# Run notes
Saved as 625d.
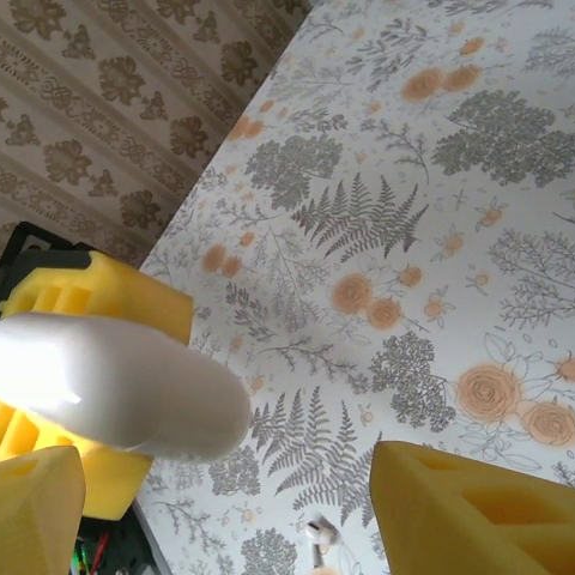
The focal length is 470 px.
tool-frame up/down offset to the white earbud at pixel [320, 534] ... 26.1 centimeters down
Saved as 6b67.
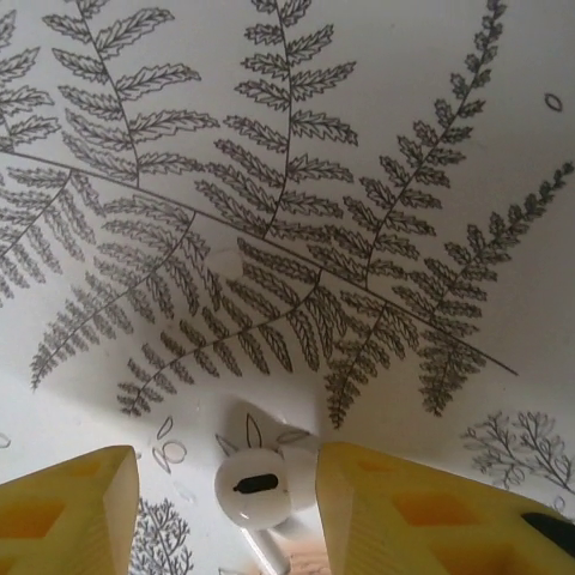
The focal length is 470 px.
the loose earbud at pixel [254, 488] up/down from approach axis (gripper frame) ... 0.3 centimeters down
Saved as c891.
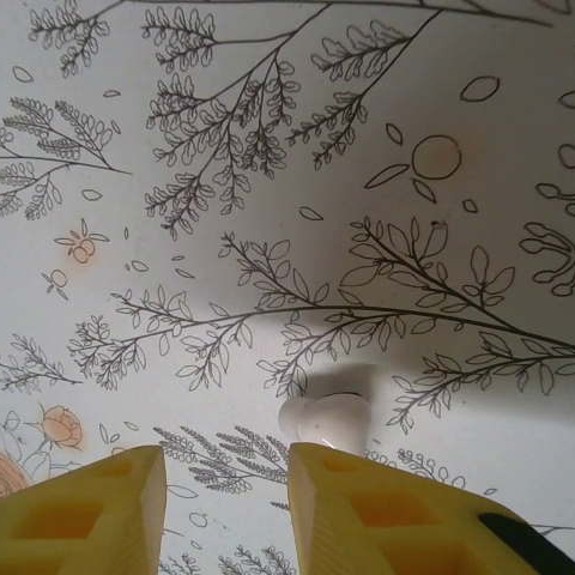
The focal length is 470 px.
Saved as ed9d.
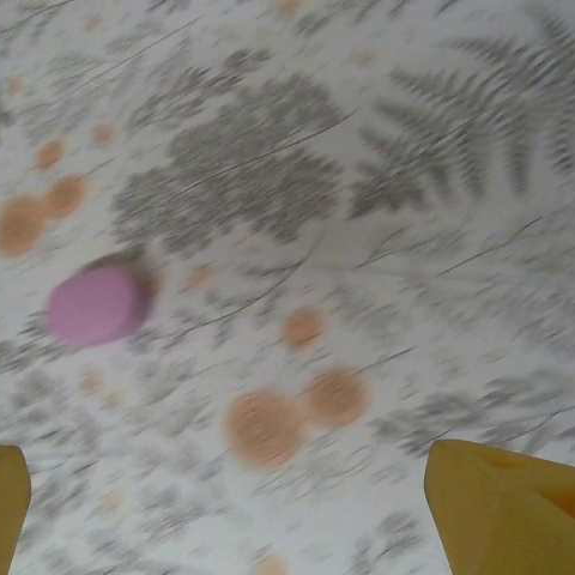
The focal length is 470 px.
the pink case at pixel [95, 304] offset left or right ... 7.0 centimeters to the left
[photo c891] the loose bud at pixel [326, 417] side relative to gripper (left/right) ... right
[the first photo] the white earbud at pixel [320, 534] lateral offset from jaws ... 7.8 centimeters to the right
